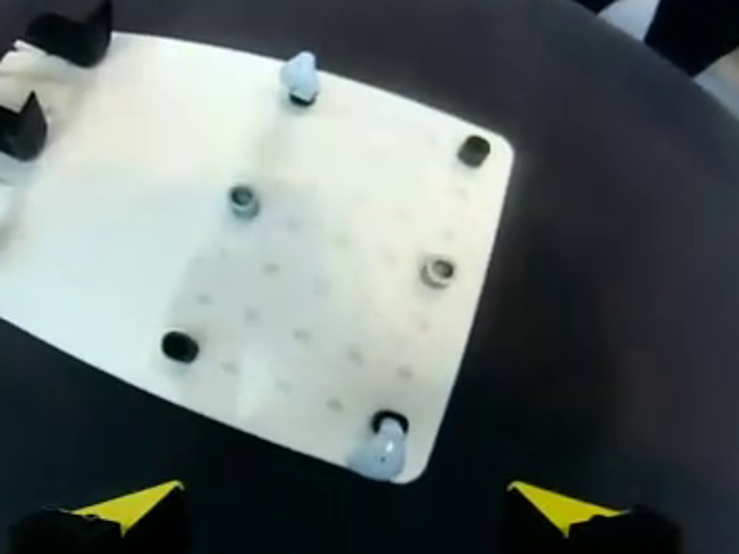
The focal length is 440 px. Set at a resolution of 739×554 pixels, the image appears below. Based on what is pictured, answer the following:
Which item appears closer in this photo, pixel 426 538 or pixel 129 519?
pixel 129 519

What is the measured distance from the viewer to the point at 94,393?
0.144 metres

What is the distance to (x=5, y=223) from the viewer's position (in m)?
0.153

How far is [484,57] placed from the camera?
21.7cm

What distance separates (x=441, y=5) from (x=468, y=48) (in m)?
0.040

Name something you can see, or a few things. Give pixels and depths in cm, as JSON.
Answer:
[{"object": "earbud", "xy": [382, 453], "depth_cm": 12.4}]

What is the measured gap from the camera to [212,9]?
0.668 feet

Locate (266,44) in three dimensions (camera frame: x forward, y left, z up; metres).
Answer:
(0.200, 0.051, 0.121)

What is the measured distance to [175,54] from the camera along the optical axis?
186 millimetres

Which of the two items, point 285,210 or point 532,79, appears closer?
point 285,210

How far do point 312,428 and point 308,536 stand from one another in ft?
0.142

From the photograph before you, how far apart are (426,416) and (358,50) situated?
17.7cm

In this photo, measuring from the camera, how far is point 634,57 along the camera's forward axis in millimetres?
246

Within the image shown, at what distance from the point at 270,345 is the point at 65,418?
0.093 metres

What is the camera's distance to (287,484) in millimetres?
147

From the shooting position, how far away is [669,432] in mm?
175

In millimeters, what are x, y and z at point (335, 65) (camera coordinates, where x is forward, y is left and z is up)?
(200, 16, 106)

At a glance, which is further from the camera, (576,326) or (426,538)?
(576,326)
